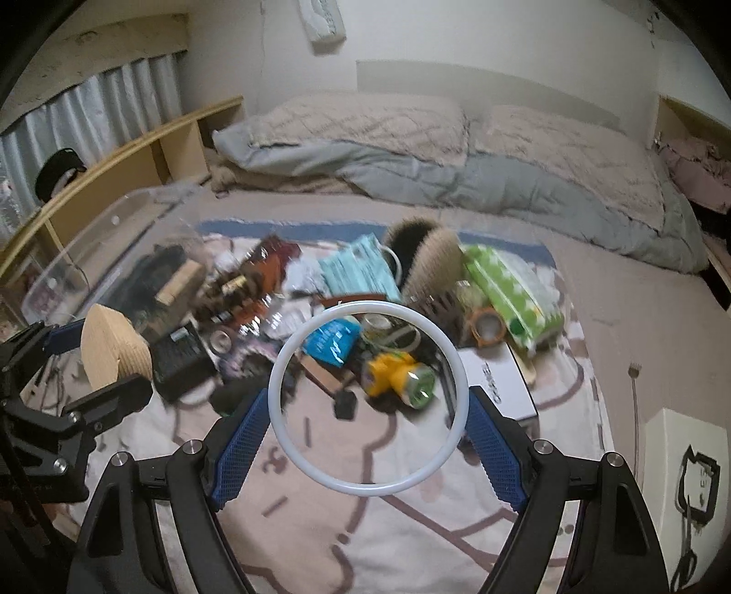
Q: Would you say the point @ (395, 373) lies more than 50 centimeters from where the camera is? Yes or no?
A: no
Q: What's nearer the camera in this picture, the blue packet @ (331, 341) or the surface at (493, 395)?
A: the surface at (493, 395)
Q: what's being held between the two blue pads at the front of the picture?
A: it's a white ring.
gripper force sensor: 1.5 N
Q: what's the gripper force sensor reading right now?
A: the gripper force sensor reads 1.5 N.
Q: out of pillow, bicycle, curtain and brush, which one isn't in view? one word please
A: bicycle
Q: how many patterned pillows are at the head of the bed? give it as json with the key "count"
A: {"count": 2}
